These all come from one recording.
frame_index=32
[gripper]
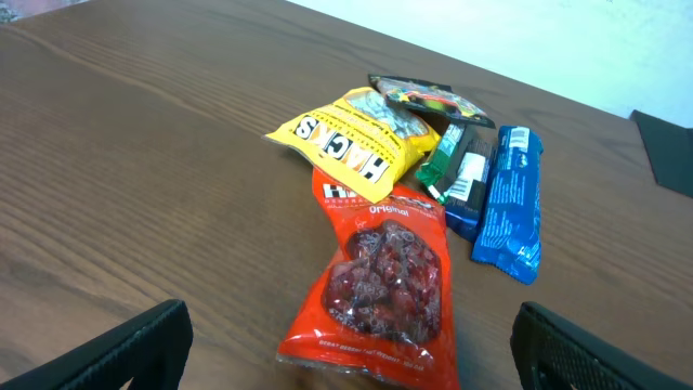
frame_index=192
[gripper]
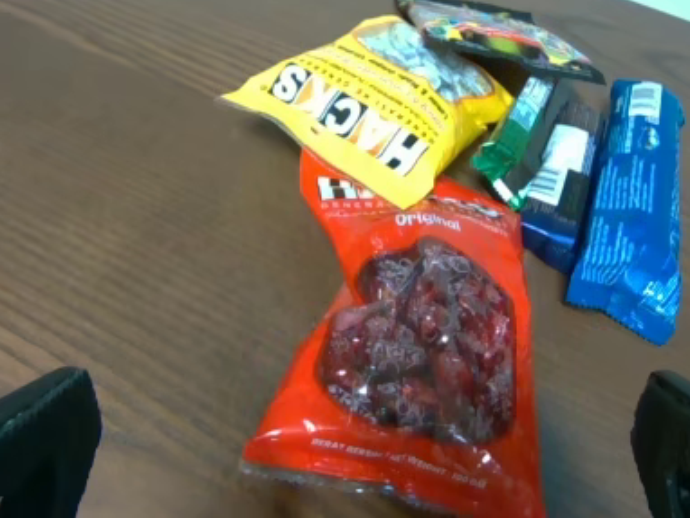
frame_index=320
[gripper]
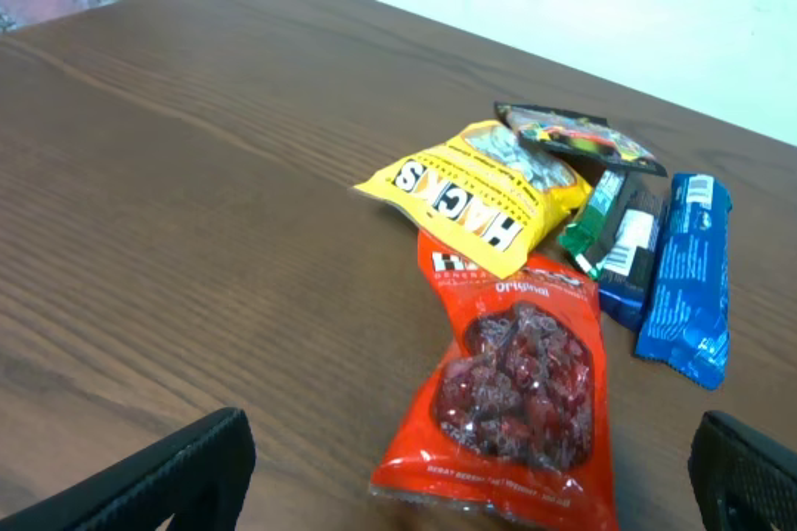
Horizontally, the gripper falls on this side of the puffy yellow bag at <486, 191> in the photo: left
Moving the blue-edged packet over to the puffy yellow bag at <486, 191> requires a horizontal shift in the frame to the left.
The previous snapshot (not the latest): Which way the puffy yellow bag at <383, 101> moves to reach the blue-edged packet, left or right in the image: right.
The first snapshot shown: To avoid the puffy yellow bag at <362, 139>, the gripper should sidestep left.
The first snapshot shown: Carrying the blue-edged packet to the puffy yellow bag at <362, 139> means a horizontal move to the left in the frame.
